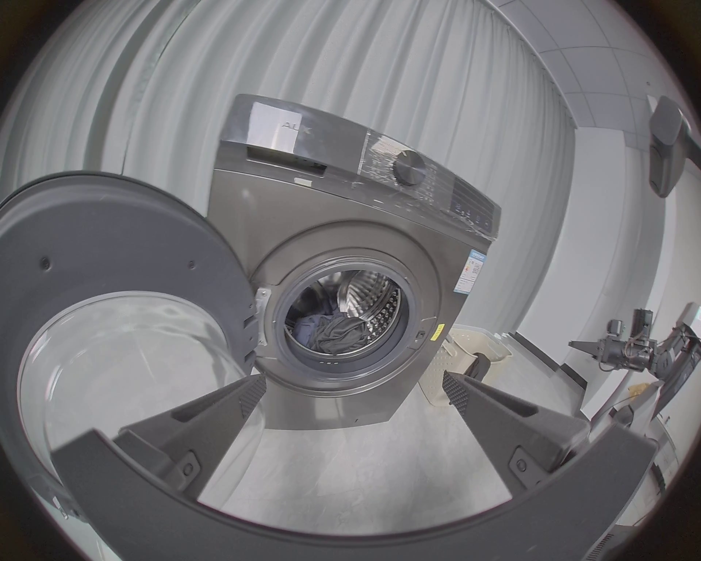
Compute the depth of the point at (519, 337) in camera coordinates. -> 65.0 inches.
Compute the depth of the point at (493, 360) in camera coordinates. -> 32.5 inches.
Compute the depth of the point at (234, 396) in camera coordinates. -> 2.6 inches.
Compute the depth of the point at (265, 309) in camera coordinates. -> 13.3 inches.
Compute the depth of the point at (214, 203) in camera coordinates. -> 9.5 inches.
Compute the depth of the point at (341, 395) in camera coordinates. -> 18.8 inches.
